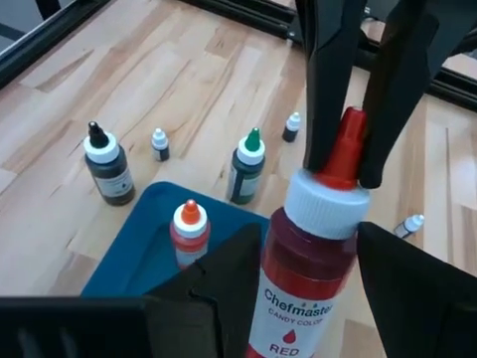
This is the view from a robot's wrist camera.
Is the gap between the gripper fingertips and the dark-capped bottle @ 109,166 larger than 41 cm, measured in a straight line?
No.
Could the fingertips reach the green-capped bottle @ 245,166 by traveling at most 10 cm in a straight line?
No.
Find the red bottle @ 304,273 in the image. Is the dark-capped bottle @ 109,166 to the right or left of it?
left
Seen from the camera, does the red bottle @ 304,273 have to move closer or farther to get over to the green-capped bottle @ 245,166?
farther
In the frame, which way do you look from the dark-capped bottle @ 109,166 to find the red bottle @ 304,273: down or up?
down
